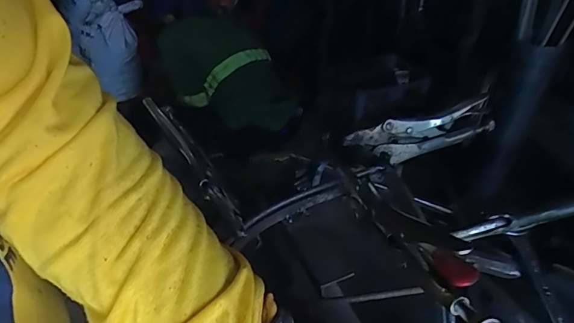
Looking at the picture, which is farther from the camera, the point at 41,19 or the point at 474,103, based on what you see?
the point at 474,103

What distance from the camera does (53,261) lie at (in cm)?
23.2

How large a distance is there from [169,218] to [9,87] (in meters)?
0.104

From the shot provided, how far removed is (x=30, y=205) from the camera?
224 mm

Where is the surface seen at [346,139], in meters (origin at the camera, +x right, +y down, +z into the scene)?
(0.057, -0.021, 0.410)

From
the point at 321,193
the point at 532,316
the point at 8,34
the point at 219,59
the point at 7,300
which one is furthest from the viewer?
the point at 219,59

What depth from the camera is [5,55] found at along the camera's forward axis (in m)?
0.215

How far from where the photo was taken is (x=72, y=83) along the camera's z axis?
24.8 centimetres

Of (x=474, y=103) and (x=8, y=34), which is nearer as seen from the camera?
(x=8, y=34)

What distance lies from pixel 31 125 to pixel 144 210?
0.069m

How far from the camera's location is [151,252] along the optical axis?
22.6 cm

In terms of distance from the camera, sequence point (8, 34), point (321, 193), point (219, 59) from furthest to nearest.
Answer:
point (219, 59)
point (321, 193)
point (8, 34)

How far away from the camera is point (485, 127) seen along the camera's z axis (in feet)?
1.495

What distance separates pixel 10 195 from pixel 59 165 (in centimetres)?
3.0

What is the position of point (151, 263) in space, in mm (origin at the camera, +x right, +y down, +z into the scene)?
(-71, 53, 226)

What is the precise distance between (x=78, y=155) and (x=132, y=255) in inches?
2.30

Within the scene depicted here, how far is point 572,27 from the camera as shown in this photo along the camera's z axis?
41.6 centimetres

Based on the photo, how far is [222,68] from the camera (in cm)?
148.3

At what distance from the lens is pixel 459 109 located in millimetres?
436

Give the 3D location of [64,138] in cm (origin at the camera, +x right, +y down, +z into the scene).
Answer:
(-11.4, -1.2, 22.2)

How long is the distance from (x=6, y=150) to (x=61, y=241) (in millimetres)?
53

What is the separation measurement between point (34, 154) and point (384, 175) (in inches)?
10.14

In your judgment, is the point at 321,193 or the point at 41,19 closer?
the point at 41,19
